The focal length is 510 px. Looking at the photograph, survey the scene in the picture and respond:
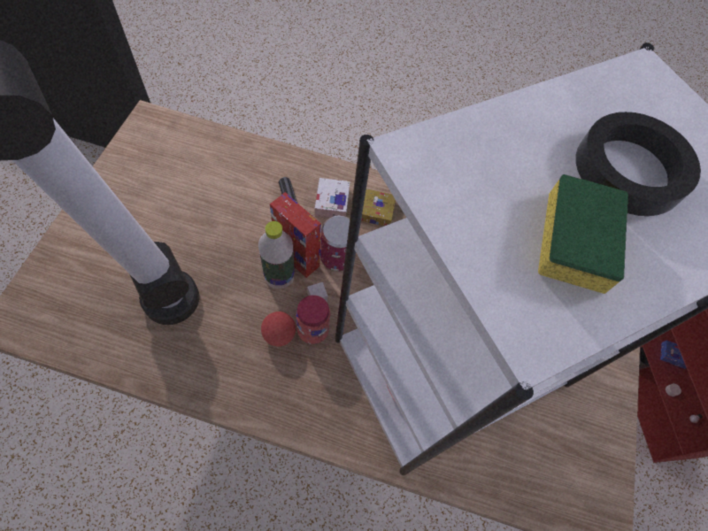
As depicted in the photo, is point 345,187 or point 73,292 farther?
point 345,187

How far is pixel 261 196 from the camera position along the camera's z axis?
1.16m

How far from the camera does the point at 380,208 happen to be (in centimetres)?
113.3

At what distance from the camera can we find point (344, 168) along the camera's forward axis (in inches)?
47.75

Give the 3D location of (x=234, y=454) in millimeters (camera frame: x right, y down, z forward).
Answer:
(-413, 651, 1754)

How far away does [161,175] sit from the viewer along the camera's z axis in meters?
1.16

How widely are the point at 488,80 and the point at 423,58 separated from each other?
1.215 ft

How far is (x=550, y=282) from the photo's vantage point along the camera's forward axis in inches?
17.29

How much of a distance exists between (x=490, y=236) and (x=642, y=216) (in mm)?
152

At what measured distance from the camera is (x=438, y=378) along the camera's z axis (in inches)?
23.10

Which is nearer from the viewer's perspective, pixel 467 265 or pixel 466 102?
pixel 467 265

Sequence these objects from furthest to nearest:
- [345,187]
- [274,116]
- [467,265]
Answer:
[274,116], [345,187], [467,265]

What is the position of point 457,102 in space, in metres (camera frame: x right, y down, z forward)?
(0.530, -0.839, 2.616)

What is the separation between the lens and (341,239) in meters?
0.99

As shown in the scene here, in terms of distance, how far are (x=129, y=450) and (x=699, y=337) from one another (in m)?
1.97

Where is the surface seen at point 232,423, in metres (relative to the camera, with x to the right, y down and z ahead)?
(-0.221, 0.287, 0.924)

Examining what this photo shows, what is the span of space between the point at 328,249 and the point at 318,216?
0.16 m

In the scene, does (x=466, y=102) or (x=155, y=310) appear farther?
(x=466, y=102)

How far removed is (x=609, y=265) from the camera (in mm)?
416

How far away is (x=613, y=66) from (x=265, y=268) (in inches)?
26.33

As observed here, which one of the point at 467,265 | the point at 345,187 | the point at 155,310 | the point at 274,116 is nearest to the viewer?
the point at 467,265

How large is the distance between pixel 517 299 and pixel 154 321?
0.78 m

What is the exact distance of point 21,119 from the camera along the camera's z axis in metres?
0.50
